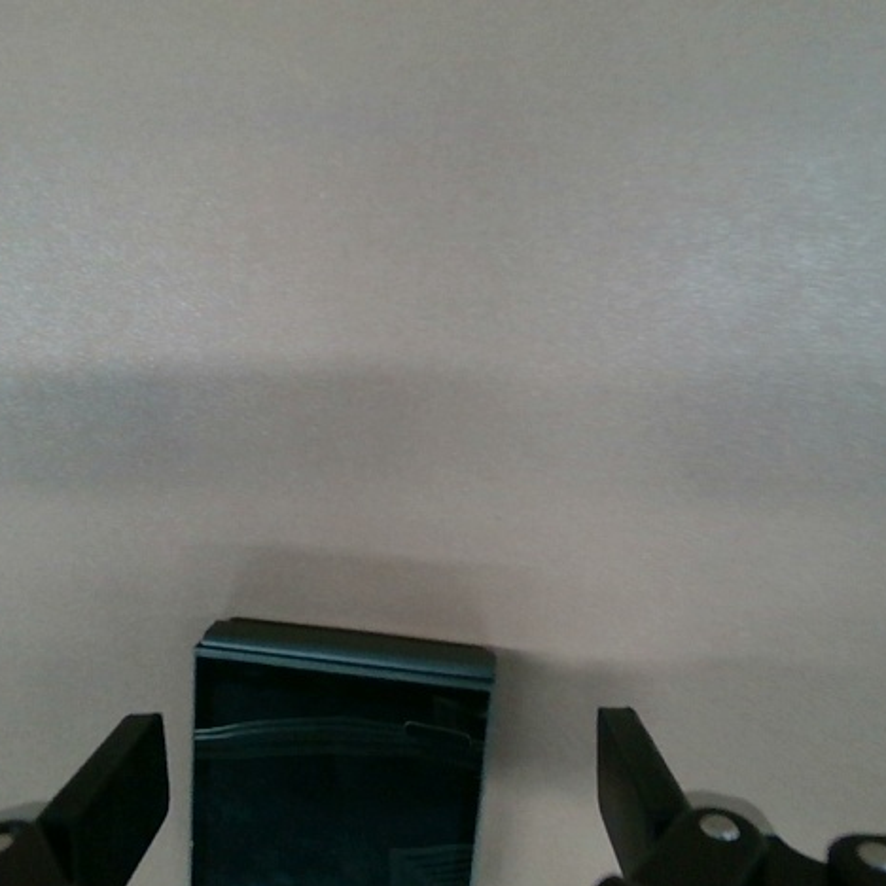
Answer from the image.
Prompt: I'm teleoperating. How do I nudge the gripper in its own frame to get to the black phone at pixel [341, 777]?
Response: Left 1.0 centimetres, down 1.5 centimetres, forward 0.4 centimetres.

